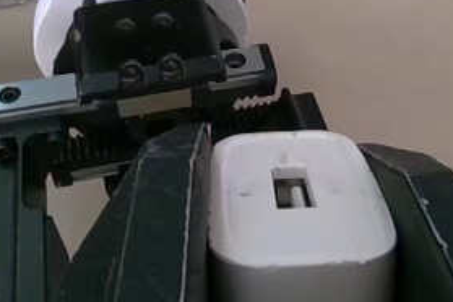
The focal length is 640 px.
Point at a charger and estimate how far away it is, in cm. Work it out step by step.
Pixel: (299, 241)
Edge pixels: (215, 291), (393, 291)
Apparent size = 393 - 215 = 178 px
Real size ≈ 2.0 cm
Depth = focal length × real size / apparent size = 640 × 2.0 / 178 = 7.2 cm
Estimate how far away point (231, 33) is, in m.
0.183
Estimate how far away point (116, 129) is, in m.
0.173
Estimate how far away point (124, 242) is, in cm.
6.6
